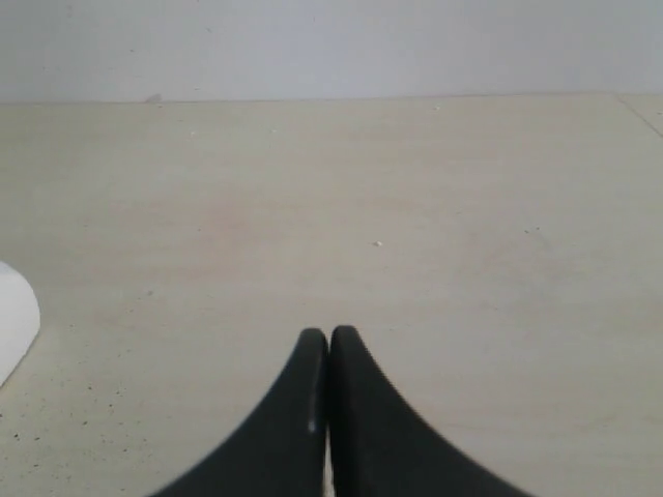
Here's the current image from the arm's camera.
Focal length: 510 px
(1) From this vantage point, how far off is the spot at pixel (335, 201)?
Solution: Approximately 46.6 centimetres.
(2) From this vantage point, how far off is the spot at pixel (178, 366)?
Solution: Approximately 31.9 centimetres.
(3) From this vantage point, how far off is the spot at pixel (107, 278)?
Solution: Approximately 38.2 centimetres.
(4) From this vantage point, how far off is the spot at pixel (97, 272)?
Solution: Approximately 38.5 centimetres.
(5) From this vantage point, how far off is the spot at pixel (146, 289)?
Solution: Approximately 37.2 centimetres.
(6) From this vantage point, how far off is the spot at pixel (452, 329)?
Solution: Approximately 34.2 centimetres.
